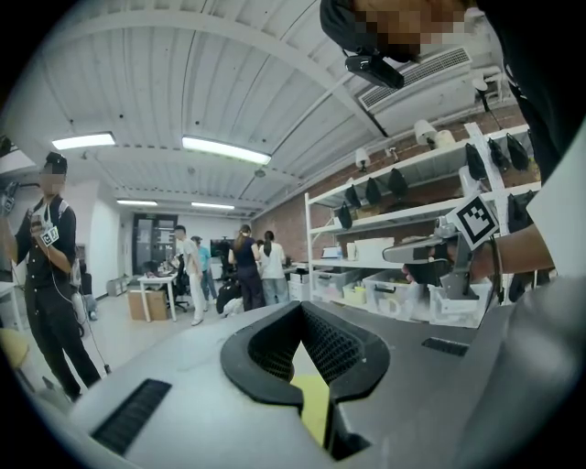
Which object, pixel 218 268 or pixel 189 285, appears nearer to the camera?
pixel 189 285

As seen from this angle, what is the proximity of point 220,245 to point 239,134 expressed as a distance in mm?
4305

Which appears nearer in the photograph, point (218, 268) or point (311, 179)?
point (311, 179)

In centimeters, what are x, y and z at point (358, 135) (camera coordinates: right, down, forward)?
(96.6, -157.7, 184.4)

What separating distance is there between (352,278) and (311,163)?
7.533 feet

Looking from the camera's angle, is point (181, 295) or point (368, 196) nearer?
point (368, 196)

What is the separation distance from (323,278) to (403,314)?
35.37 inches

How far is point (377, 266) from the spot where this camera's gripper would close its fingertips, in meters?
1.251

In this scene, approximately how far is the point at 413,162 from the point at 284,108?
1.577m

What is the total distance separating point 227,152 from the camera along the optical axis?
62.61 inches

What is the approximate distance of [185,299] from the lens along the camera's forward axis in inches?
101.73

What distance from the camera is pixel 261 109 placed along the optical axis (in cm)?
135.5

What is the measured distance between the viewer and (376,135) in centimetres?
155.3

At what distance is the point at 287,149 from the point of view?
7.260 ft

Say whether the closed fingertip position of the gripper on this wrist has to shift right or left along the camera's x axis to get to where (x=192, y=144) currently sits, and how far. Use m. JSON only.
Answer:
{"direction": "left", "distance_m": 1.313}

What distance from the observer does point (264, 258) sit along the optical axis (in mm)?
2185

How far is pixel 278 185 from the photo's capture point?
3577 millimetres

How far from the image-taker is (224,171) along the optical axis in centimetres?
265.8

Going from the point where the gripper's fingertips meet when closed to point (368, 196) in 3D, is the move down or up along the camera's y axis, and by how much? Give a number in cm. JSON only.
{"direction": "up", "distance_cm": 39.7}

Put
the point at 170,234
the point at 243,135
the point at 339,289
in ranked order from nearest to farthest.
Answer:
the point at 339,289, the point at 243,135, the point at 170,234

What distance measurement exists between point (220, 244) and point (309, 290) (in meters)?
4.145

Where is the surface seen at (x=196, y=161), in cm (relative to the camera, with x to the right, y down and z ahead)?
(-178.6, -126.2, 195.4)

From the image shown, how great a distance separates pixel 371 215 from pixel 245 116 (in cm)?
196.1

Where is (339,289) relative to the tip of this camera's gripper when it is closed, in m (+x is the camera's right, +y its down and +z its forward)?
(0.457, 0.577, 1.360)

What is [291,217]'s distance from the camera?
11.413 feet

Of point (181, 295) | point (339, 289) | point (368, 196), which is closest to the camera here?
point (368, 196)

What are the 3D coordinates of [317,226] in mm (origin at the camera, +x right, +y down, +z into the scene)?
(387, -134, 2764)
